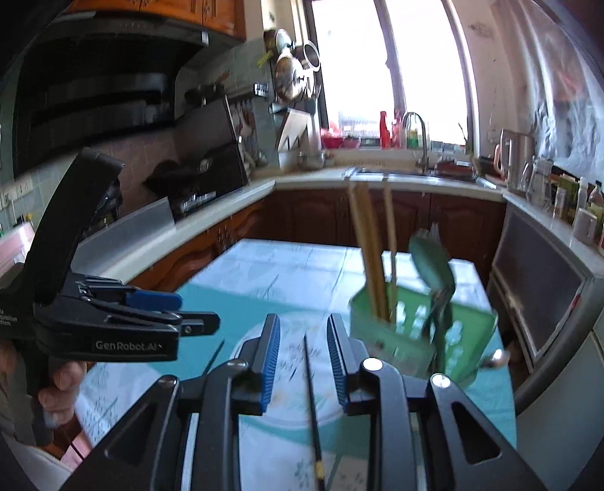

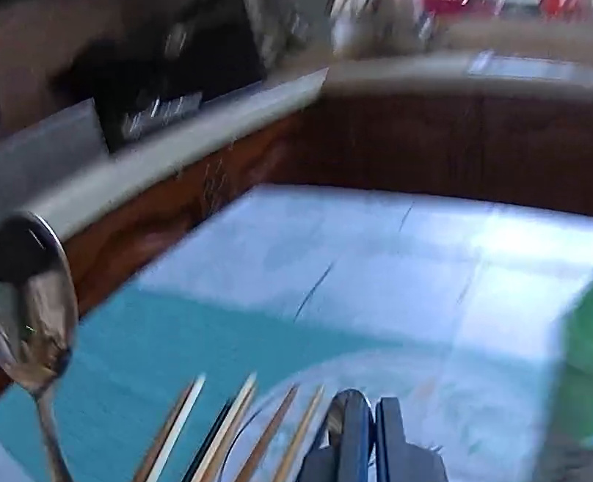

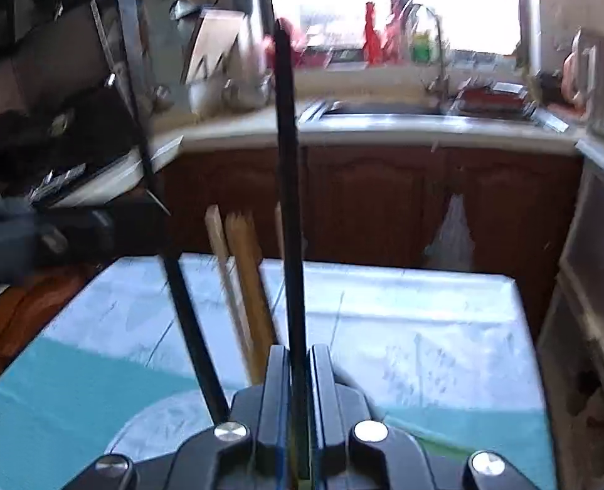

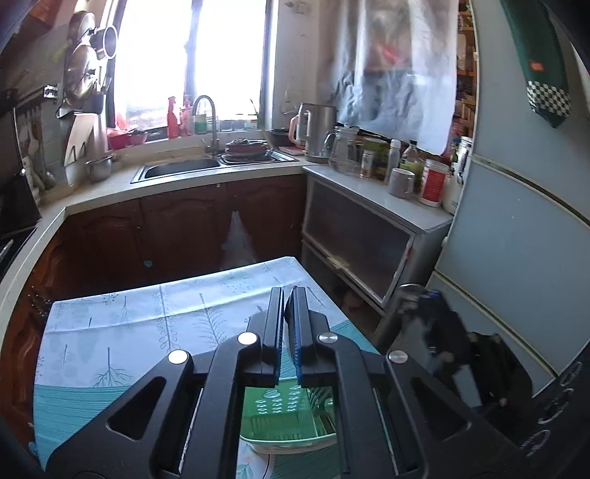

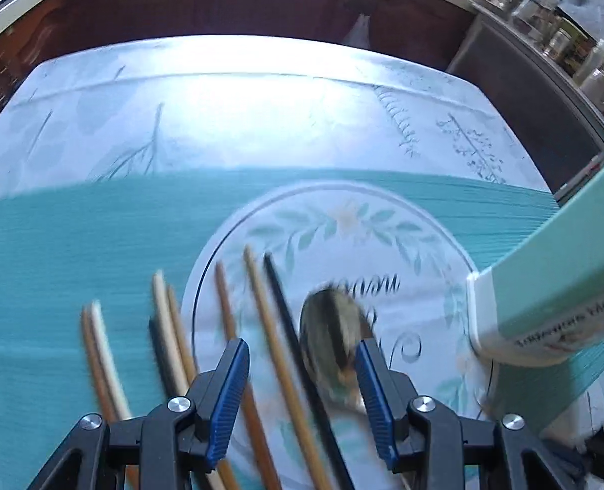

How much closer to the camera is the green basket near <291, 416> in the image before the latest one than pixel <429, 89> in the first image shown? 81.5 cm
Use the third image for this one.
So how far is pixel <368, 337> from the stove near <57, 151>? 83.2 cm
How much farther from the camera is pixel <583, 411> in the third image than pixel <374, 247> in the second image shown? 26.9 cm
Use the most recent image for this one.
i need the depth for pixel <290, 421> 13.2 cm
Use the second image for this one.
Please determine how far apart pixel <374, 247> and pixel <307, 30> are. 89.9 cm
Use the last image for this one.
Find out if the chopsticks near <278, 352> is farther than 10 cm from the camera yes
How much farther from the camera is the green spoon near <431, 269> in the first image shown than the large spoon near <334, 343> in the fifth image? 2.6 cm
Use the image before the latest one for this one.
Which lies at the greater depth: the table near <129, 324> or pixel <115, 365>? the table near <129, 324>
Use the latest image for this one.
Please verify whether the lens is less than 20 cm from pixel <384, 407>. yes
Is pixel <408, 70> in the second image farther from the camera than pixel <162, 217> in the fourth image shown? yes
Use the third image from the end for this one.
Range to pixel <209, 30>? 103.5 cm
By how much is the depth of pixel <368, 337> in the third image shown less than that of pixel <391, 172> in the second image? 58.3 cm
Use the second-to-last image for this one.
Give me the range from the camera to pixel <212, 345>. 33.6 cm
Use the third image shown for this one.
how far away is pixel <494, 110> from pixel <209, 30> 89.2 cm
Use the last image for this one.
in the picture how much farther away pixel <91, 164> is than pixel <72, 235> 2.7 cm
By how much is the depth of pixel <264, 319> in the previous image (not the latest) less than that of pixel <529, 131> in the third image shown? 74.3 cm
